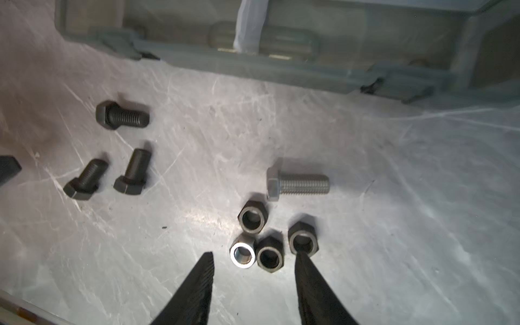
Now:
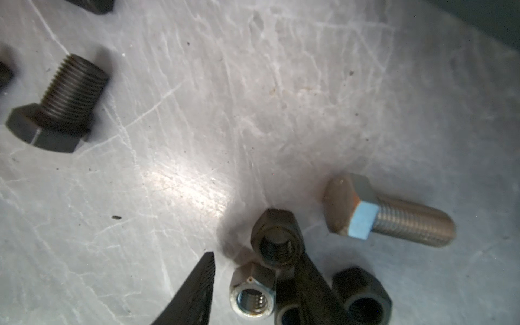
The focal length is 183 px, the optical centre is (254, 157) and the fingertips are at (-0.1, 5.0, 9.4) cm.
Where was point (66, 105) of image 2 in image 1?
[135, 171]
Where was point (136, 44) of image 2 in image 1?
[161, 135]
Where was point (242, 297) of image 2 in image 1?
[237, 256]
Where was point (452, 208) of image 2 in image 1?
[336, 172]
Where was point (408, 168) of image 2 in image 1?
[304, 157]
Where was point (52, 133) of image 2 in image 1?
[131, 186]
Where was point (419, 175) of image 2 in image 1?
[311, 159]
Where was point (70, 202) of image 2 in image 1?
[139, 225]
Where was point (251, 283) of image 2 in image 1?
[238, 244]
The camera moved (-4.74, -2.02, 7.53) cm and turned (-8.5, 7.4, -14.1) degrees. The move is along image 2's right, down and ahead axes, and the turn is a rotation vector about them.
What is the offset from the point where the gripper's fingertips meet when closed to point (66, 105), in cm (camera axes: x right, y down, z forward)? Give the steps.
In image 1: (135, 171)
Lens distortion: small
Without the rotation = (135, 171) rotated by (8.5, -7.4, 14.1) degrees = (100, 108)
Shift in x = 100 - 66 = 34 px
Pixels from centre = 100 - 254 = -154 px
Depth = (focal length * move right - pixels from centre * move ahead) / shift = (183 * (-4.74) - (-154) * 7.53) / 34 = (-867.42 - (-1159.62)) / 34 = 292.2 / 34 = 8.6 cm
Right of the camera ≈ -8.9 cm
Down from the camera ≈ -2.3 cm
Offset = (right, down, depth) - fingertips = (-8.9, -2.3, 8.6) - (-0.1, 5.0, 9.4) = (-8.8, -7.3, -0.8) cm
If I closed now, would that point be between the fingertips? no
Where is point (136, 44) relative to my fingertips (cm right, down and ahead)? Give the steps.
In image 1: (161, 135)
Lens distortion: small, but non-square pixels can throw off triangulation
Depth by eye ≈ 8.8 cm
Right of the camera ≈ -5.7 cm
Down from the camera ≈ -5.1 cm
Offset = (right, down, depth) - fingertips = (-5.7, -5.1, 8.8) - (-0.1, 5.0, 9.4) = (-5.6, -10.1, -0.6) cm
If I closed now, would that point be between the fingertips? no
